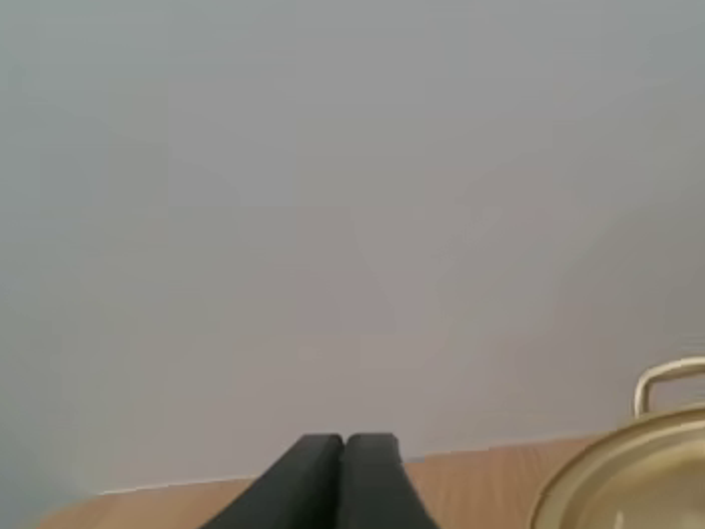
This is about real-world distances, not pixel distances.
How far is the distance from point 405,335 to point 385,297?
28 millimetres

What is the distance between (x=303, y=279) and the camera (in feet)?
1.595

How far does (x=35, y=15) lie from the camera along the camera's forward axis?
457 millimetres

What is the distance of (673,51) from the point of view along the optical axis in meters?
0.405

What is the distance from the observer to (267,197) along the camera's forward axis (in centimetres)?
47.2

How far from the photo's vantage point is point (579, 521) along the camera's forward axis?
0.300m

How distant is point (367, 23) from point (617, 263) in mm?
198

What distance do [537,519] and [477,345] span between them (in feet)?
0.612

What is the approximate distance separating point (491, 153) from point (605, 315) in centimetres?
12.1

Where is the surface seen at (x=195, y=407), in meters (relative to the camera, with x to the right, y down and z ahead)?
(-0.103, 0.096, 0.530)

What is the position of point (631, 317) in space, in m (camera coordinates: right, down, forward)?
(0.169, 0.032, 0.457)

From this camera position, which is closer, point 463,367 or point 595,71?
point 595,71

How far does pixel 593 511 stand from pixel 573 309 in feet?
0.584

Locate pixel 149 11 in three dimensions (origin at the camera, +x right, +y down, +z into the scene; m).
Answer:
(-0.110, -0.138, 0.446)

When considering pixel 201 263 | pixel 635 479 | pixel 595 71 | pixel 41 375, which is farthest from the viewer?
pixel 41 375

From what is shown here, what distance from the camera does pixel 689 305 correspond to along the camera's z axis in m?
0.448

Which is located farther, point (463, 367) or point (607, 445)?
point (463, 367)

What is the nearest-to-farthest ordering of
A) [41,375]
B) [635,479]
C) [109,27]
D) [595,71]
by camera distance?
[635,479]
[595,71]
[109,27]
[41,375]

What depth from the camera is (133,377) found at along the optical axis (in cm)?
52.9

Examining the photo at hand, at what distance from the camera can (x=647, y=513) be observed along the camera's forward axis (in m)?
0.286

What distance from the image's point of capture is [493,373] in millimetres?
485

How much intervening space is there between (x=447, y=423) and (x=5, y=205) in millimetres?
306
